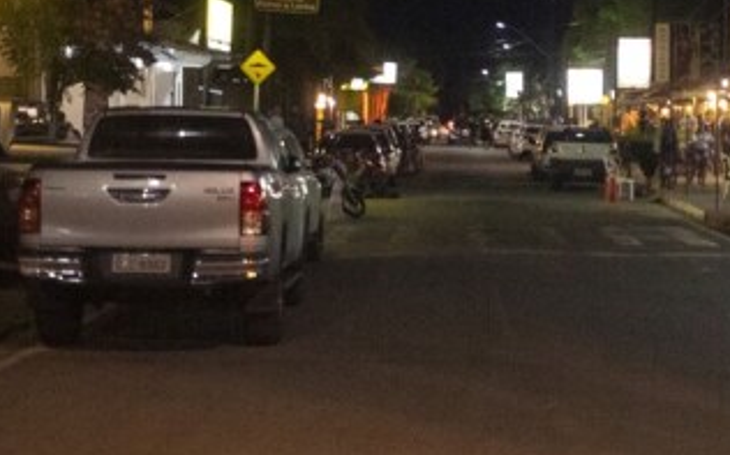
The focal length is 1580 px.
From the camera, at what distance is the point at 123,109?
46.3 feet

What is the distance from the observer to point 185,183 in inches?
482

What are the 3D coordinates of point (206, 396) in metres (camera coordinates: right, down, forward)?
(-1.07, 1.14, 10.83)

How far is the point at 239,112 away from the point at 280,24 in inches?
1800

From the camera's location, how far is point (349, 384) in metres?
11.3

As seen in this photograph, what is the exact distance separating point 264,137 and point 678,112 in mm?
46218

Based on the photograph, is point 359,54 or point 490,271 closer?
point 490,271

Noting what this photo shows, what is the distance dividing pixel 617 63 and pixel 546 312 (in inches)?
1874

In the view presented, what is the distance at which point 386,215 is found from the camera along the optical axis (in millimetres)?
30141

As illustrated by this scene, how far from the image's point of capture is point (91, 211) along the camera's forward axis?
12.3 metres

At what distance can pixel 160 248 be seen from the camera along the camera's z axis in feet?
40.3

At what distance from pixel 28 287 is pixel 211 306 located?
209 centimetres

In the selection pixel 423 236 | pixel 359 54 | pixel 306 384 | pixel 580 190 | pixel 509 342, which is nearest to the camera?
pixel 306 384

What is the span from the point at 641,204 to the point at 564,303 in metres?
20.2

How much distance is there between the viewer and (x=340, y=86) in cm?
7193

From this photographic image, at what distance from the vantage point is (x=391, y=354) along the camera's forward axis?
12667 mm

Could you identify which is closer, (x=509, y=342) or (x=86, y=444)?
(x=86, y=444)

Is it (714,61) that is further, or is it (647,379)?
(714,61)

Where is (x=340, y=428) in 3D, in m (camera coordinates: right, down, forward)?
(-0.15, 1.22, 9.68)

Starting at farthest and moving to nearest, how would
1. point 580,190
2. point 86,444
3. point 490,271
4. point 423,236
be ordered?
1. point 580,190
2. point 423,236
3. point 490,271
4. point 86,444

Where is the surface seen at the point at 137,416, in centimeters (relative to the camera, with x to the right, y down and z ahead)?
(-143, 119, 1012)

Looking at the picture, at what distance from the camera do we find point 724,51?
32.9m

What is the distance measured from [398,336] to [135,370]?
2.67 meters
